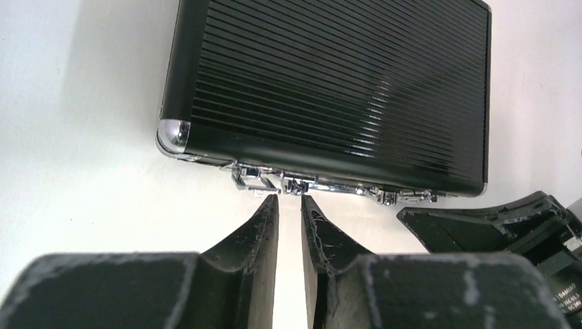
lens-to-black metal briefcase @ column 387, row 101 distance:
23.3cm
